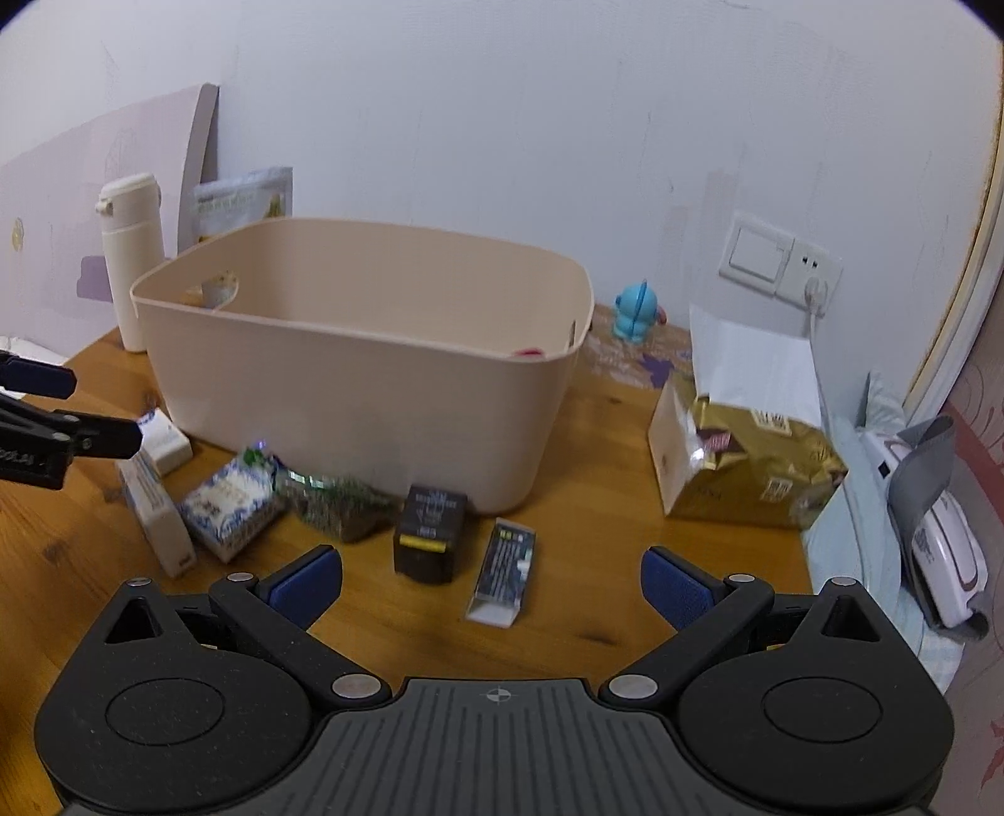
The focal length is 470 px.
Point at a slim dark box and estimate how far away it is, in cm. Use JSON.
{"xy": [502, 565], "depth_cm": 23.4}
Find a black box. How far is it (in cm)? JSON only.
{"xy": [430, 525], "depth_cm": 23.7}
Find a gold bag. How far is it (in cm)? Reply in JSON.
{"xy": [753, 465], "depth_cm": 27.2}
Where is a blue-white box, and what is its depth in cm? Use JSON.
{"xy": [233, 506], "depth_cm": 23.4}
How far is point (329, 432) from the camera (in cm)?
24.5
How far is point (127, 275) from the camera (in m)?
0.325
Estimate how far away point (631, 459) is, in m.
0.354
